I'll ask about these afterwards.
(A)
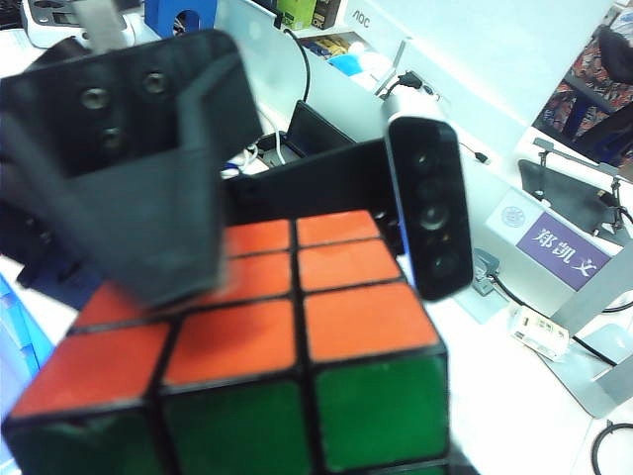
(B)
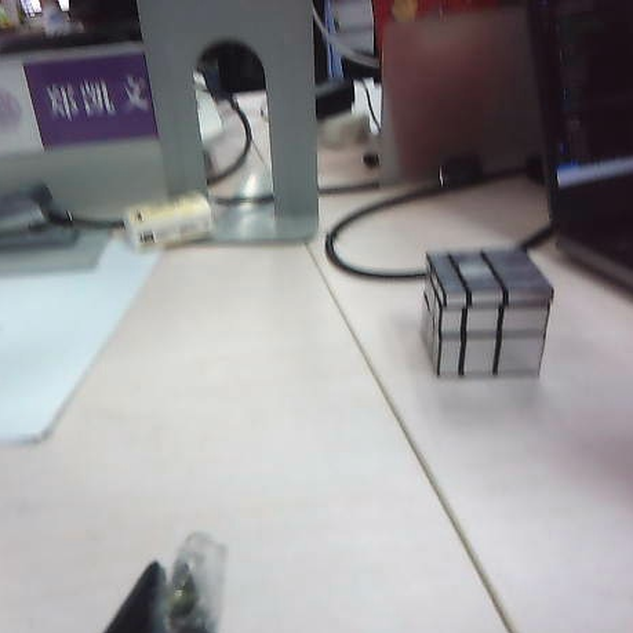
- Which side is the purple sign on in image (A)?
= right
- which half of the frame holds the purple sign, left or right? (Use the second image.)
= left
